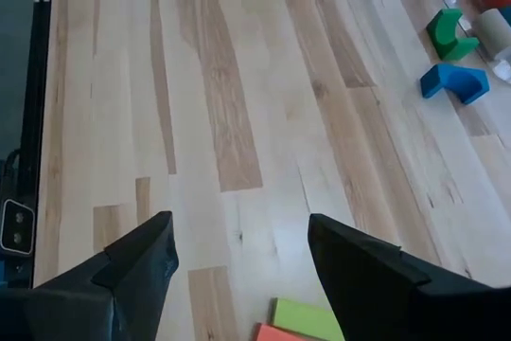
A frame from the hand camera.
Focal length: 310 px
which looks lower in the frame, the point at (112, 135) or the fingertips The fingertips.
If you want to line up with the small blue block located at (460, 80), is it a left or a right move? Right.
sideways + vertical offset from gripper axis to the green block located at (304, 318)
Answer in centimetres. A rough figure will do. Right by 7 cm / down by 16 cm.
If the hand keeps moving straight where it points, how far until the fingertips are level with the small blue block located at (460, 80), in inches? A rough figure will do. Roughly 12 in.
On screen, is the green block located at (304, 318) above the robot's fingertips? No.
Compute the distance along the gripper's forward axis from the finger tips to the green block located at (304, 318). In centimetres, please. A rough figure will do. Roughly 11 cm.
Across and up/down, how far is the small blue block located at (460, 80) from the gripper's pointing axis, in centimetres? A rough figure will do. Right by 29 cm / up by 3 cm.
